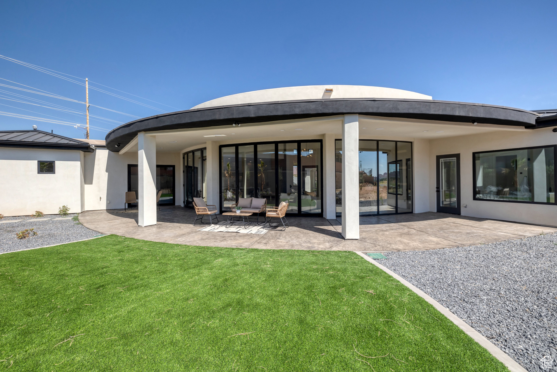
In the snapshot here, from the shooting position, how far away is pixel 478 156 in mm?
9508

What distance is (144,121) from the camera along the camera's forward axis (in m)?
7.69

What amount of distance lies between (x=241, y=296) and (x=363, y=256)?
9.33 feet

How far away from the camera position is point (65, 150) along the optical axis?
1154 cm

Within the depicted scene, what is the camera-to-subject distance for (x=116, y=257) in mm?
4805

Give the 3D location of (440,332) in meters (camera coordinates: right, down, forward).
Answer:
(1.67, 1.51, 2.37)

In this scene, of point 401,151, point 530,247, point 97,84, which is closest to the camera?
point 530,247

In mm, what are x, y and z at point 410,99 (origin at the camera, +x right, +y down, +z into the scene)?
(3399, -2210, 5910)

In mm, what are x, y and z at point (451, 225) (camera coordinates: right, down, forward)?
(6082, 1366, 8055)

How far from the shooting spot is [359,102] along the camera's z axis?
229 inches

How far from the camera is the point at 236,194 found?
10.8 m

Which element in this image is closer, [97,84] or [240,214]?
[240,214]

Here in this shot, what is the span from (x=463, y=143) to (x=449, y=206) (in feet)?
9.33

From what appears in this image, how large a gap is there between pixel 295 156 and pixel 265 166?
4.67 feet

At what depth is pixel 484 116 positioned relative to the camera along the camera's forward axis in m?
6.49

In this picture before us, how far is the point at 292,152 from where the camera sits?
9.95 meters

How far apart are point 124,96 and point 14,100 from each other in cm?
1366

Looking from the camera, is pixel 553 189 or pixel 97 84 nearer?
pixel 553 189

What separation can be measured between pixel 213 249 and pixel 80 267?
241 centimetres

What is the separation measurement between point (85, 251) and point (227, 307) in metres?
4.48

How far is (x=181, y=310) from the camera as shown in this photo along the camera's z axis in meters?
2.79

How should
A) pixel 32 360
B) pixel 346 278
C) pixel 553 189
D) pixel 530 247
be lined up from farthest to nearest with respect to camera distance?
1. pixel 553 189
2. pixel 530 247
3. pixel 346 278
4. pixel 32 360

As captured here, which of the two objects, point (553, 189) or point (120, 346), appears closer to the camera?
point (120, 346)
